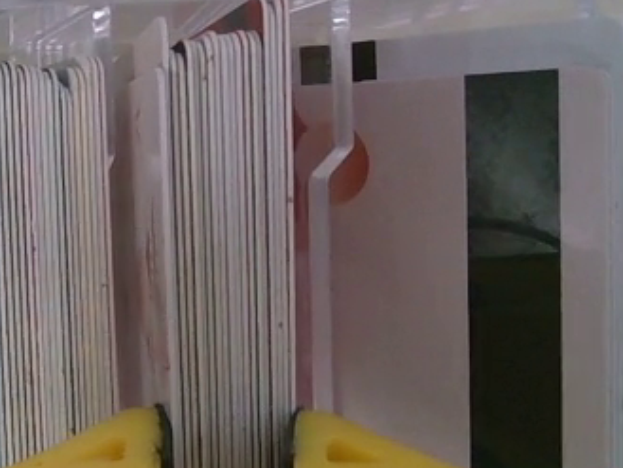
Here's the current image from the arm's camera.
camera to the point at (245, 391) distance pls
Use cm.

Around 9.2 cm

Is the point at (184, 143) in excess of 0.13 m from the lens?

No

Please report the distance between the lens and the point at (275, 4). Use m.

Around 0.093 m

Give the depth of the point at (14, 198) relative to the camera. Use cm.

Around 9.2 cm

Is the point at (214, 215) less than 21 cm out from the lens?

Yes

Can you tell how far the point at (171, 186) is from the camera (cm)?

Around 8.9 cm

